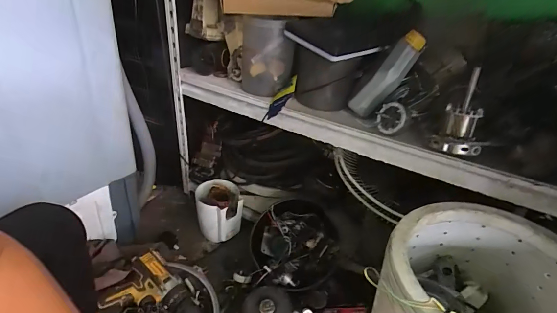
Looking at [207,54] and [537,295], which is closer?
[537,295]

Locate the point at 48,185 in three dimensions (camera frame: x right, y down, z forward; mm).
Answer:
(-456, 57, 638)

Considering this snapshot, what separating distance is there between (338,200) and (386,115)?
38.1cm

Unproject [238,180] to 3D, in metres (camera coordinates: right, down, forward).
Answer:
(-0.124, 0.073, 0.988)

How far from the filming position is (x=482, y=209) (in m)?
0.534

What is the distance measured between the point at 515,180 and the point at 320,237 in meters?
0.427

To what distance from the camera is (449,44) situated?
733mm

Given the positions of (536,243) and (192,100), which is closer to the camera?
(536,243)

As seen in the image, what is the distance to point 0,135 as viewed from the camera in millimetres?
548

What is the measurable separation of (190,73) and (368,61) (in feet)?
1.552

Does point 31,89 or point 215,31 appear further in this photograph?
point 215,31

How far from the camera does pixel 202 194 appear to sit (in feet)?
3.065

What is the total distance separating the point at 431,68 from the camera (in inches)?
29.87

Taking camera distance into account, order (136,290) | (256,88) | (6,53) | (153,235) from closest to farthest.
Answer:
1. (6,53)
2. (136,290)
3. (256,88)
4. (153,235)

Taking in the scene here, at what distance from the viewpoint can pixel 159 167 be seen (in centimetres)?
114.1

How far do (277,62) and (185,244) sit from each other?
1.877 feet

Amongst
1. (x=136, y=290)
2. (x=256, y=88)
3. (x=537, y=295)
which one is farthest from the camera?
(x=256, y=88)

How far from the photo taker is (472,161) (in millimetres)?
588

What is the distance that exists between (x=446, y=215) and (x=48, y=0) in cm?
72.0

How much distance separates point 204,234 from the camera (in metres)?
0.945

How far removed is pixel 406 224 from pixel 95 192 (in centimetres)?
65.2

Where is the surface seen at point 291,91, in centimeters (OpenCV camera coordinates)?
(3.0, -15.2, 74.9)

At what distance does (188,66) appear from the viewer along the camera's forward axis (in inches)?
36.27
